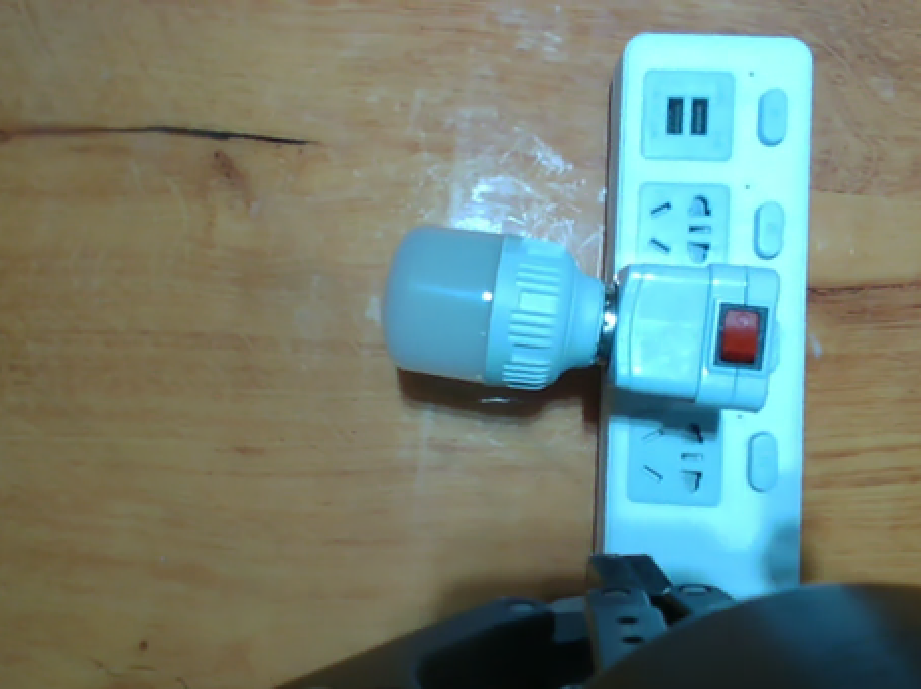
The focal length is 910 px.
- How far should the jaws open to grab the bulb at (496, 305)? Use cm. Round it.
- Looks like 5cm.
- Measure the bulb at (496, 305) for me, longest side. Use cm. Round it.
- I'd guess 7cm.
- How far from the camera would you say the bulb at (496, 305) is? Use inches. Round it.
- It's roughly 11in from the lens.
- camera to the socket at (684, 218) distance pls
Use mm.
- That's 334mm.
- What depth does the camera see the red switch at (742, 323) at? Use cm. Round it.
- 27cm, roughly.
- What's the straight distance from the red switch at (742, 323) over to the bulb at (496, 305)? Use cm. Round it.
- About 7cm.
